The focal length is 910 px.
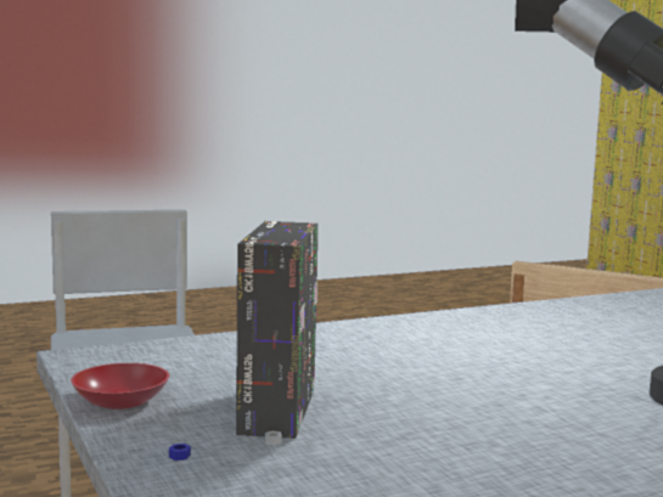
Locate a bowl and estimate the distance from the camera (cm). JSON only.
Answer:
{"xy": [119, 383], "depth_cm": 110.2}

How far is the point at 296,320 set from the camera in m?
0.94

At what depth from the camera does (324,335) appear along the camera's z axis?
135.5 cm

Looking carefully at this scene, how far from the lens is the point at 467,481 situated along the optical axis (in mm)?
870

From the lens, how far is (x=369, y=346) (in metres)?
1.30

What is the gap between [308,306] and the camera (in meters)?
1.02

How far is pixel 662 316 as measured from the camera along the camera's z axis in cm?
151.4

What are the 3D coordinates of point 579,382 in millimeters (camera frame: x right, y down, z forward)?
(321, 173, 1168)

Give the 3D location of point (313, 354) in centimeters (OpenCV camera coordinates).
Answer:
(-2.2, 12.6, 108.8)

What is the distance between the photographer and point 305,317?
3.291ft

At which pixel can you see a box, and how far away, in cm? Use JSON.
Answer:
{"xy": [275, 327], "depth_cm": 94.8}

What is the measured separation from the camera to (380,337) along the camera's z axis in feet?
4.45
